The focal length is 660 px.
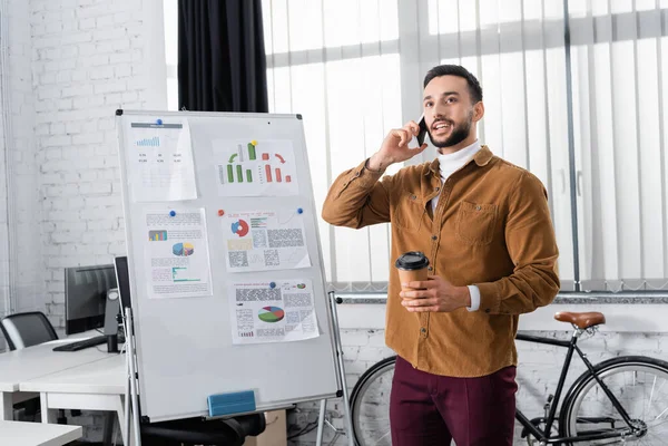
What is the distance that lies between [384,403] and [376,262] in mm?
712

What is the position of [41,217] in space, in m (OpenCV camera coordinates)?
(-1.76, -0.03, 3.98)

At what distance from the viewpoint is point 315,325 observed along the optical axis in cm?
222

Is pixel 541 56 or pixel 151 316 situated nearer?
pixel 151 316

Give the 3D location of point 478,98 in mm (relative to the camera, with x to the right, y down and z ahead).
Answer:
(408, -351, 1866)

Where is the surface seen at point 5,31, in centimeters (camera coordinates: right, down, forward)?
(-190, -110, 381)

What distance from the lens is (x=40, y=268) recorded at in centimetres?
398

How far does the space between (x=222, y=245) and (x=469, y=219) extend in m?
0.84

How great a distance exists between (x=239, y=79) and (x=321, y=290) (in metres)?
1.59

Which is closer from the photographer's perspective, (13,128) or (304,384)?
(304,384)

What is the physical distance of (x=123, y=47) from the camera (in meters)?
3.78

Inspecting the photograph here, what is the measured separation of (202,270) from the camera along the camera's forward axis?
7.00ft

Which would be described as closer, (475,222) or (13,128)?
(475,222)

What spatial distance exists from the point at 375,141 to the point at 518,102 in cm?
71

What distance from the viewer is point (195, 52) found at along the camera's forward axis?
11.6 ft

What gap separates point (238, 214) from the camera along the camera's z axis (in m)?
2.21

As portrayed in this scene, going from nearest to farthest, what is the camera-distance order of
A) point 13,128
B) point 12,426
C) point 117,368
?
point 12,426 → point 117,368 → point 13,128

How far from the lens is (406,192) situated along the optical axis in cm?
194

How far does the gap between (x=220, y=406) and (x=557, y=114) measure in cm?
204

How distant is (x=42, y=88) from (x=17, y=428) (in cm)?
275

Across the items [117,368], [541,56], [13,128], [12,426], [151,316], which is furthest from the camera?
[13,128]

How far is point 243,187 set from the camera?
2252mm

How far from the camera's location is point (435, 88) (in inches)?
73.2
